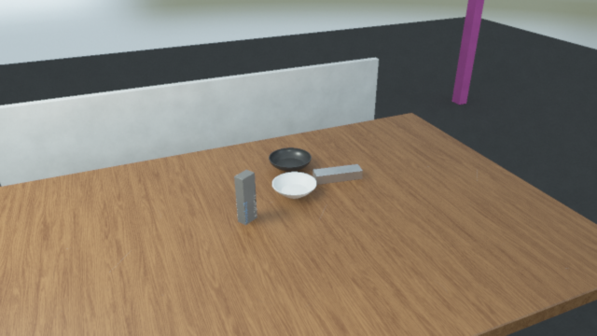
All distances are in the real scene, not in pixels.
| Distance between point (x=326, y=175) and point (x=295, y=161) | 4.6 inches |
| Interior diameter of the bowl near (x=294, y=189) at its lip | 3.6 inches |
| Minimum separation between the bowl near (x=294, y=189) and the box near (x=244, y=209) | 2.8 inches |
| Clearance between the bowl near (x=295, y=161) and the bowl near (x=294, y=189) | 0.8 inches |
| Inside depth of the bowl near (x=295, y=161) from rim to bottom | 0.8 inches |
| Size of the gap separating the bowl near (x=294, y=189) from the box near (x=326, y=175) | 0.5 inches |
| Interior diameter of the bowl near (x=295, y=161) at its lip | 3.8 inches |
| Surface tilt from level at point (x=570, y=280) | 0 degrees |
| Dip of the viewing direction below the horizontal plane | 29 degrees |
